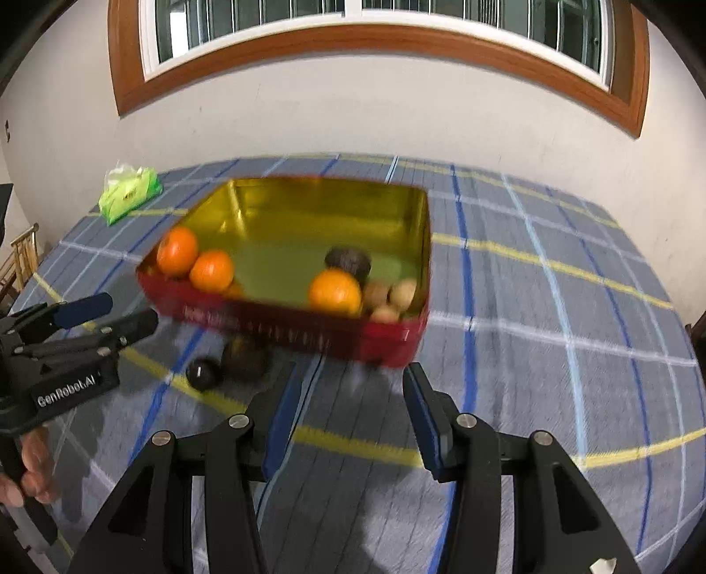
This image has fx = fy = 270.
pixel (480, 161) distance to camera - 0.52m
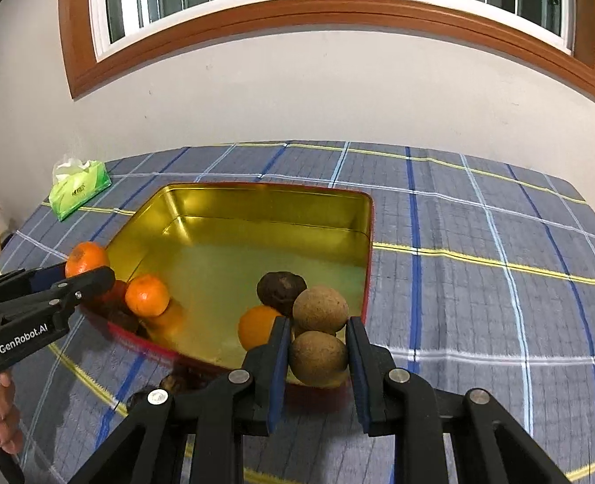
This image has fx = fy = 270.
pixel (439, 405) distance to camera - 0.06m
